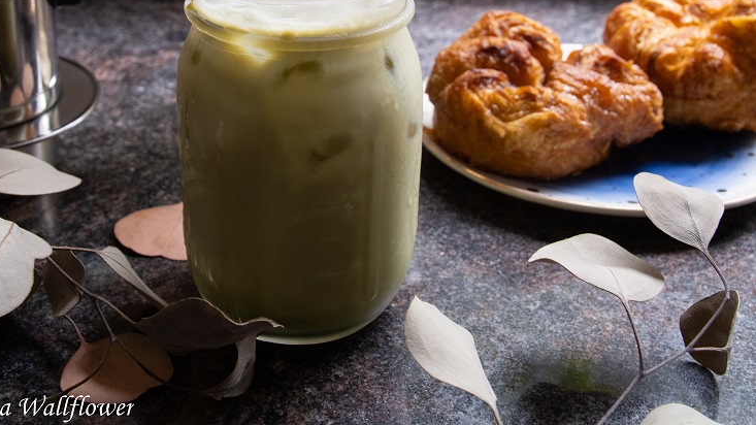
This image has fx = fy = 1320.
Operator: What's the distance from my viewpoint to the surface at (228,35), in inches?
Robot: About 15.9in from the camera.
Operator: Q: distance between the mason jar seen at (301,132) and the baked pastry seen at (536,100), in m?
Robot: About 0.145m.
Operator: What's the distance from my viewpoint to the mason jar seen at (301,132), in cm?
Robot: It's about 39.9cm away.
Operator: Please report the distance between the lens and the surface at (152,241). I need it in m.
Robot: About 0.492m from the camera.
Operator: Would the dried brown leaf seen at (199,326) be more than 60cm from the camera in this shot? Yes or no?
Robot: no
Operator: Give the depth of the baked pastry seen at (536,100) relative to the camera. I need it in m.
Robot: Approximately 0.511m.
